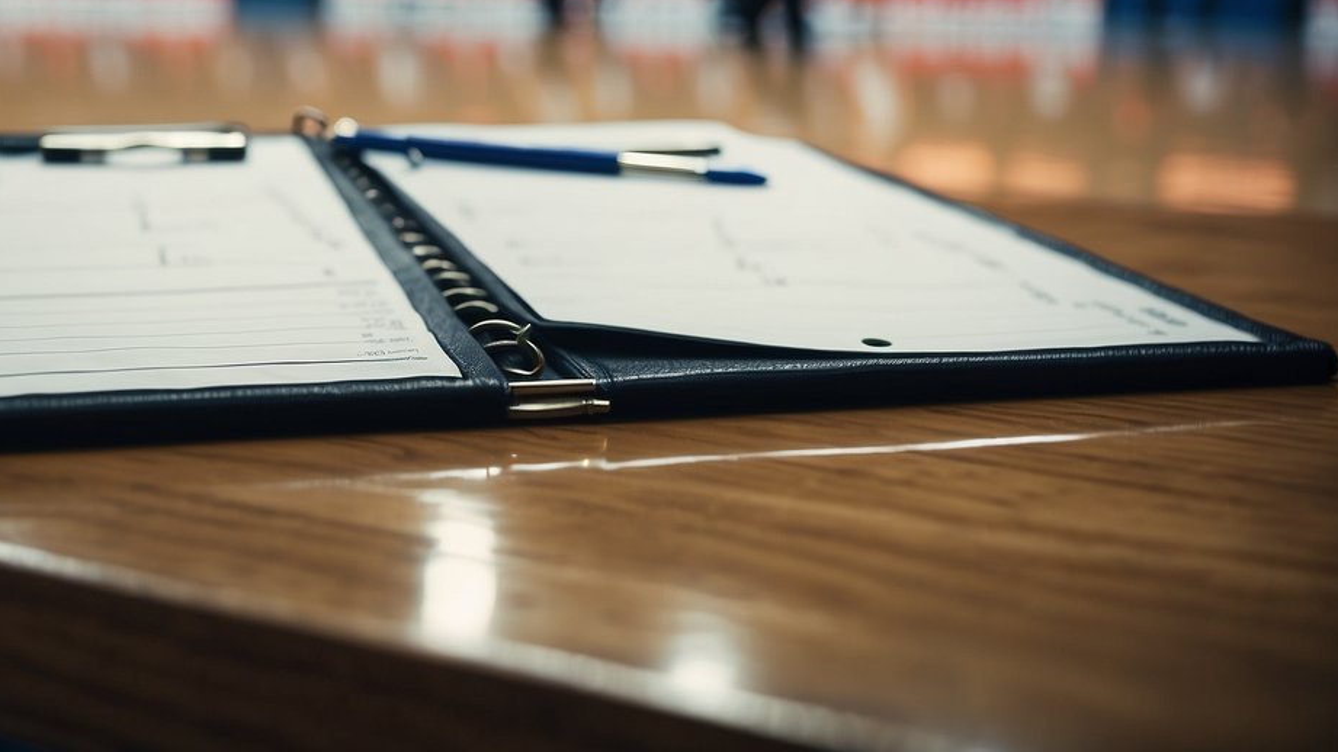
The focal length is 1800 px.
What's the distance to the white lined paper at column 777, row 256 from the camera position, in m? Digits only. 0.654
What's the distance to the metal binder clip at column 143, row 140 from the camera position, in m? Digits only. 0.872
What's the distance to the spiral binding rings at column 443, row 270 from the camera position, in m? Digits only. 0.609
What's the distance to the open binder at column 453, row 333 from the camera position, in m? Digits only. 0.532
